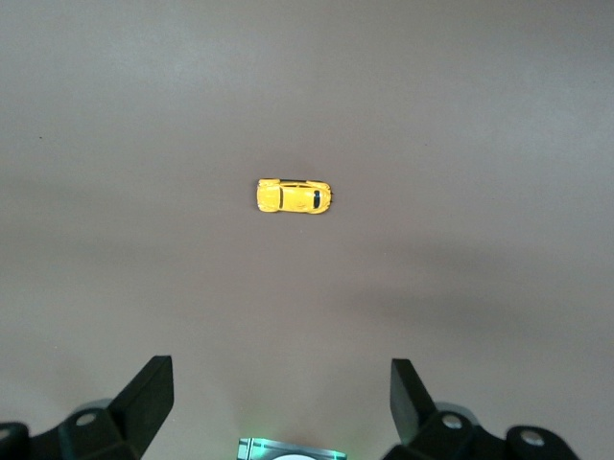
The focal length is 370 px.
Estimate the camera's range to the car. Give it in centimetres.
51.9 cm
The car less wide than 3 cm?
nope
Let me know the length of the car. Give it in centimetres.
10.7 cm
